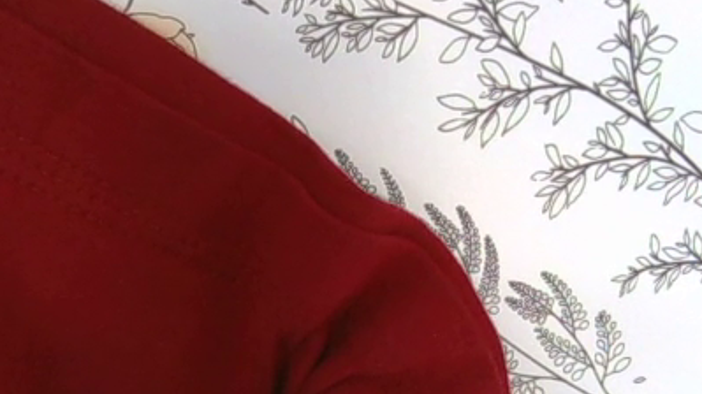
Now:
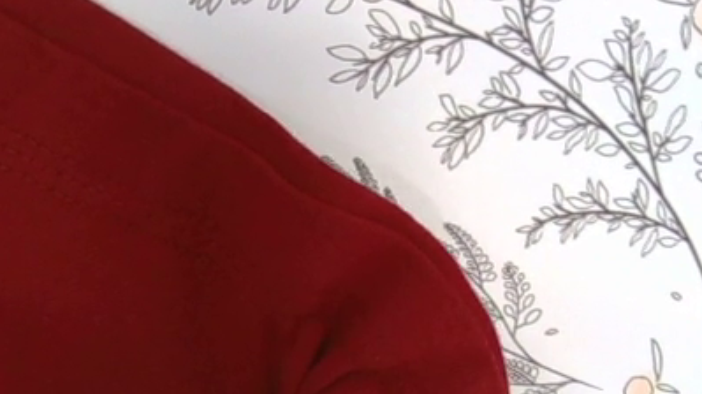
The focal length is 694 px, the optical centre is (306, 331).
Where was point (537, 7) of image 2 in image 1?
[646, 59]
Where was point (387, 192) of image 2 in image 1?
[488, 240]
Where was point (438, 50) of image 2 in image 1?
[547, 100]
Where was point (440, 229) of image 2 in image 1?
[537, 278]
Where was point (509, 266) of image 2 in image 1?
[602, 315]
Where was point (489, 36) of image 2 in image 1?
[597, 87]
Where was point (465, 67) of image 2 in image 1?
[571, 118]
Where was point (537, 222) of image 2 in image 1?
[632, 271]
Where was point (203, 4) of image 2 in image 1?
[318, 51]
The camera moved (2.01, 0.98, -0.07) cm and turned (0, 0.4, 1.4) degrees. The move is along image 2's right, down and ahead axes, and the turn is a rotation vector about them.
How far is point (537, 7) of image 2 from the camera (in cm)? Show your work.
Match in image 1: (646, 59)
Lens distortion: small
Without the rotation = (646, 59) rotated by (0, -0.4, -1.4) degrees = (633, 52)
Parallax in x = 633 − 537 = 96 px
Pixels from centre = 633 − 306 = 327 px
Depth = (focal length × move right − pixels from centre × move ahead) / parallax = (694 × 2.01 − 327 × (-0.07)) / 96 = (1394.94 − (-22.89)) / 96 = 1417.83 / 96 = 14.8 cm
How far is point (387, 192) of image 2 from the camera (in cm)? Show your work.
Match in image 1: (488, 240)
Lens distortion: small
Without the rotation = (488, 240) rotated by (0, -0.4, -1.4) degrees = (481, 236)
Parallax in x = 481 − 387 = 94 px
Pixels from centre = 481 − 306 = 175 px
Depth = (focal length × move right − pixels from centre × move ahead) / parallax = (694 × 2.01 − 175 × (-0.07)) / 94 = (1394.94 − (-12.25)) / 94 = 1407.19 / 94 = 15.0 cm
